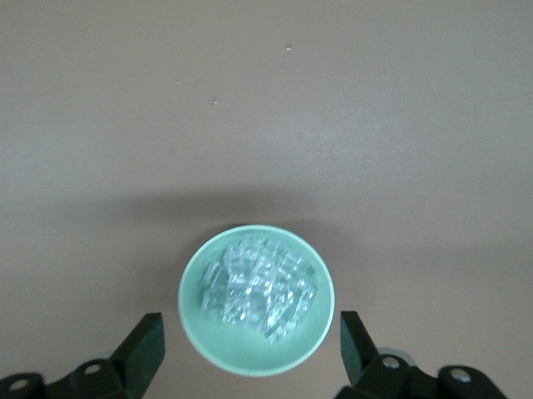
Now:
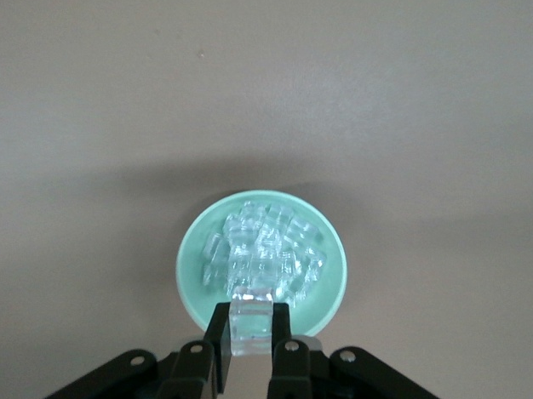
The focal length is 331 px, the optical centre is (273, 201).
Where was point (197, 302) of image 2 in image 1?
[194, 325]
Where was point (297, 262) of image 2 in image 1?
[290, 292]
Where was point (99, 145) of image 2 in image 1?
[116, 176]
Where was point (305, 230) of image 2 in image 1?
[298, 264]
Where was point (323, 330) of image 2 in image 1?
[311, 359]
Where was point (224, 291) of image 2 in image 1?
[220, 316]
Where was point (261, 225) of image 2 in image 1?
[259, 257]
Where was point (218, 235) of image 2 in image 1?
[218, 263]
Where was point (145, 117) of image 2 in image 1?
[160, 154]
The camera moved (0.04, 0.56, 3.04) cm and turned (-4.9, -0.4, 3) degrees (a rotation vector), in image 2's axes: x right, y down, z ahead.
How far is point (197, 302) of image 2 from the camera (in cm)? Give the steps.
Same point in image 1: (194, 325)
Lens distortion: small
Without the rotation = (194, 325) rotated by (4.9, 0.4, -3) degrees = (204, 297)
Disparity in x = 204 − 197 = 7 px, too small to triangulate
Depth ≈ 27.9 cm
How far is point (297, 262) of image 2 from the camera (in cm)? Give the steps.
Same point in image 1: (290, 292)
Lens distortion: small
Without the rotation = (290, 292) rotated by (4.9, 0.4, -3) degrees = (296, 261)
Disparity in x = 296 − 297 = -1 px, too small to triangulate
Depth ≈ 29.0 cm
